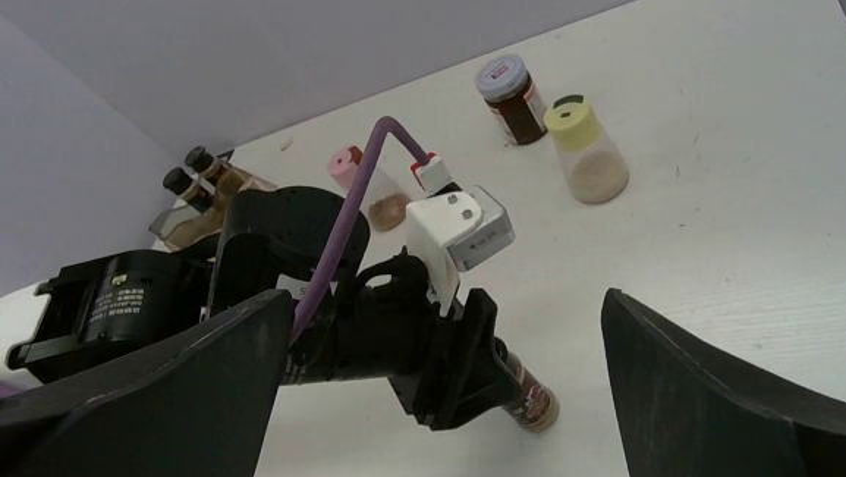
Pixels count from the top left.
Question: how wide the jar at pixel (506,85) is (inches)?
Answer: 2.3 in

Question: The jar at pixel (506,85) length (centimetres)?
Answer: 10.6 cm

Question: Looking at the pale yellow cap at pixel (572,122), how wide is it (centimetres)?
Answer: 4.3 cm

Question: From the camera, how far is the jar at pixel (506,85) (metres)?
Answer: 0.647 m

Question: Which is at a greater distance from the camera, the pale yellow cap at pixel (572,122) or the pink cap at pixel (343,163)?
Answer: the pink cap

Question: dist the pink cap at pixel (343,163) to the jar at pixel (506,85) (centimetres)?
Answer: 21.1 cm

